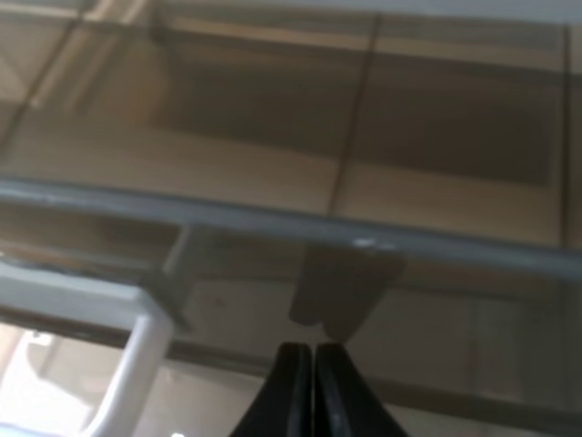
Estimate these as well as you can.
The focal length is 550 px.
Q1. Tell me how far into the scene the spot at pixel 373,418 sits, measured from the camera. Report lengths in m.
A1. About 0.085 m

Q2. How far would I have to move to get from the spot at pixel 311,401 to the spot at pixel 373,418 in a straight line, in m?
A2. About 0.019 m

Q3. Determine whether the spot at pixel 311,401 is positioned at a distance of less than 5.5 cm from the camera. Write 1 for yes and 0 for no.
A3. 0

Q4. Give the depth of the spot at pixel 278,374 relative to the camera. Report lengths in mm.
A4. About 99 mm

